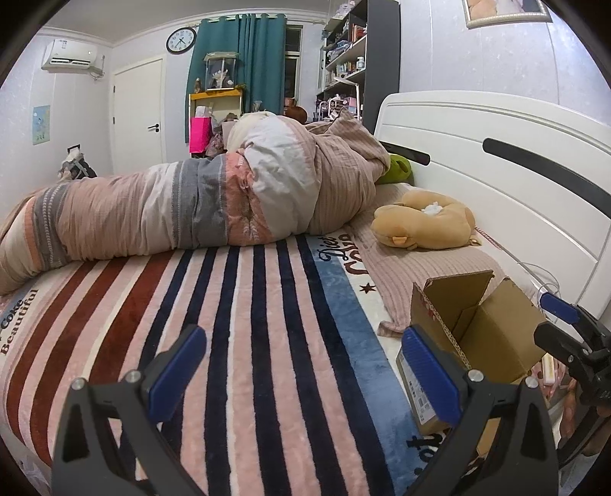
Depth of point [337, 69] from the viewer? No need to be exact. 171 cm
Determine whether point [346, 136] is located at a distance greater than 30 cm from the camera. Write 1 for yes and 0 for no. 1
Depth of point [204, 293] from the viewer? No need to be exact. 49 cm
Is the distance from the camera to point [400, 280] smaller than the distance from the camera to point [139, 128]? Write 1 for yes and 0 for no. 1
